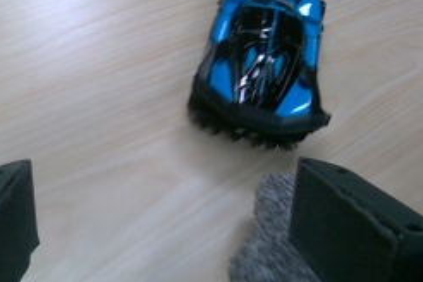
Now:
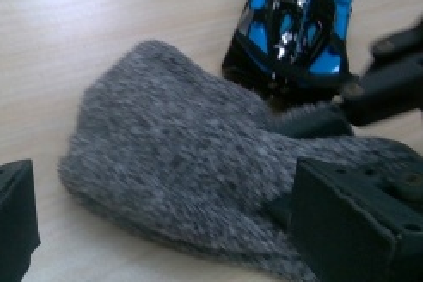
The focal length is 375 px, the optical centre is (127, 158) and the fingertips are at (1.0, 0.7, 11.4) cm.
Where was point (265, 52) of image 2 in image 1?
[229, 95]
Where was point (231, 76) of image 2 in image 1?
[197, 120]
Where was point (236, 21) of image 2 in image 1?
[201, 52]
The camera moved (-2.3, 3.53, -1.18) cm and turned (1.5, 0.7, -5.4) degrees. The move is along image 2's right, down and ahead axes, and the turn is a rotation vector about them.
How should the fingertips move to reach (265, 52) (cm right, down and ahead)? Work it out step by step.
Same point in image 1: (229, 95)
Lens distortion: small
With the camera's turn undone = (229, 95) rotated by (-1.5, -0.7, 5.4) degrees = (229, 115)
Shift in y = 115 - 52 = 63 px
Pixels from centre = 115 - 158 = -43 px
Depth = (focal length · move down - pixels from centre · move ahead) / shift = (375 · 3.53 - (-43) · (-1.18)) / 63 = (1323.75 - 50.74) / 63 = 1273.01 / 63 = 20.2 cm
Right of the camera = (x - centre x) · depth / focal length = (265 - 127) · 20.2 / 375 = 7.4 cm
Down from the camera = (y - centre y) · depth / focal length = (52 - 158) · 20.2 / 375 = -5.7 cm
Offset = (right, down, depth) - fingertips = (7.4, -5.7, 20.2) - (1.0, 0.7, 11.4) = (6.4, -6.4, 8.8) cm
Would the fingertips close on that exact spot? no
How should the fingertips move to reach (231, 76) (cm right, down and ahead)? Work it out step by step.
Same point in image 1: (197, 120)
Lens distortion: small
With the camera's turn undone = (197, 120) rotated by (-1.5, -0.7, 5.4) degrees = (195, 136)
Shift in y = 136 - 76 = 60 px
Pixels from centre = 136 - 158 = -22 px
Depth = (focal length · move down - pixels from centre · move ahead) / shift = (375 · 3.53 - (-22) · (-1.18)) / 60 = (1323.75 - 25.96) / 60 = 1297.79 / 60 = 21.6 cm
Right of the camera = (x - centre x) · depth / focal length = (231 - 127) · 21.6 / 375 = 6.0 cm
Down from the camera = (y - centre y) · depth / focal length = (76 - 158) · 21.6 / 375 = -4.7 cm
Offset = (right, down, depth) - fingertips = (6.0, -4.7, 21.6) - (1.0, 0.7, 11.4) = (5.0, -5.4, 10.2) cm
Would the fingertips close on that exact spot? no
